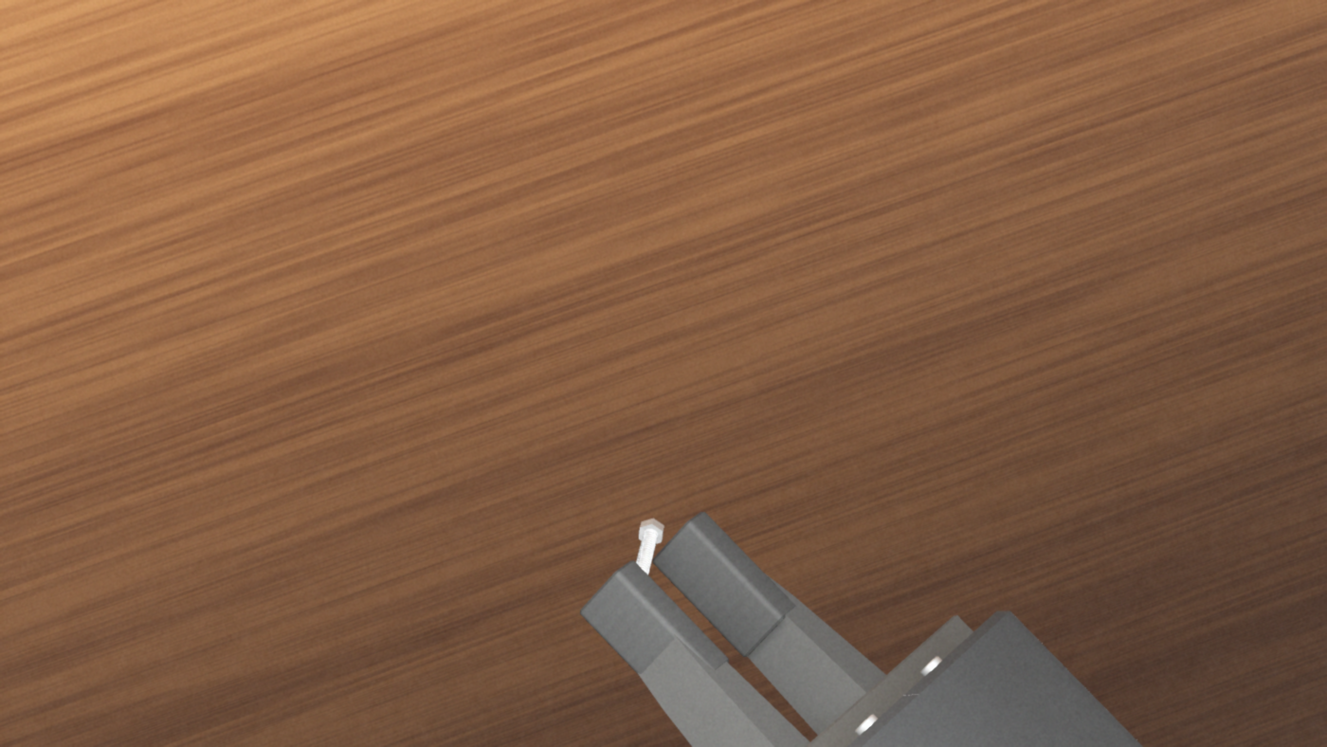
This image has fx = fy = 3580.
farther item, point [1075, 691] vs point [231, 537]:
point [231, 537]
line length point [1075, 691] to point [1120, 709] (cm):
77.8
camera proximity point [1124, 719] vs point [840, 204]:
point [840, 204]
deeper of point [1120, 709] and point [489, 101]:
point [1120, 709]
